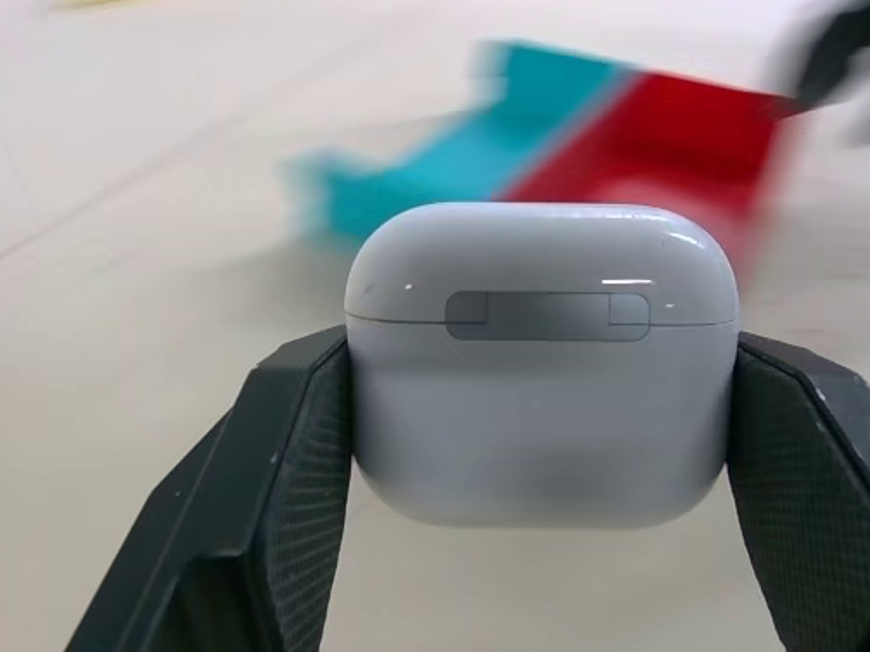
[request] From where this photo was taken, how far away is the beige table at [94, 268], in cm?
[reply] 25.5 cm.
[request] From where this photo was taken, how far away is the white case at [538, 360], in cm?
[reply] 8.5 cm.
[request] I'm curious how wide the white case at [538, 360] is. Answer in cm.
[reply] 4.9 cm.
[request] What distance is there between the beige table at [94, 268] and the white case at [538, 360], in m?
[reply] 0.232 m.
